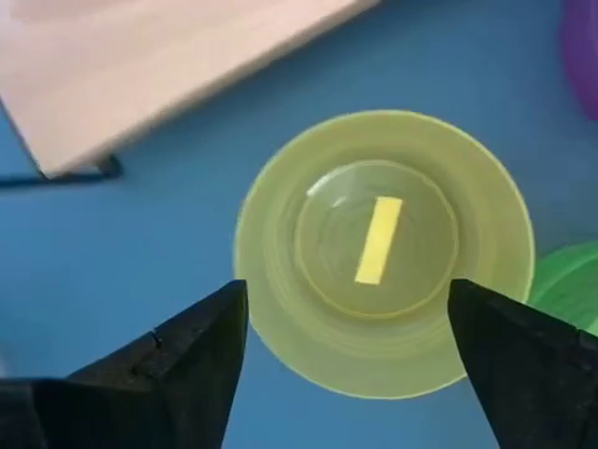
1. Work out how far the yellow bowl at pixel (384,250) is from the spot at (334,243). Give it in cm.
2.6 centimeters
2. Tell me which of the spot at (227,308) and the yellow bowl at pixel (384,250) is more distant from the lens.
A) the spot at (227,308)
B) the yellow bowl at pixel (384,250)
B
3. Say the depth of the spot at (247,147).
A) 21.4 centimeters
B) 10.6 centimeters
A
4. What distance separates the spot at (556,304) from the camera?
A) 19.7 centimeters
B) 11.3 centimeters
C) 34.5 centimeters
A
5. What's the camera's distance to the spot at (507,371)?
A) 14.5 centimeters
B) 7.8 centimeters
B
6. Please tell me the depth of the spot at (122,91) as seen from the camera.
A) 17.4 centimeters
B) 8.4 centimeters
A
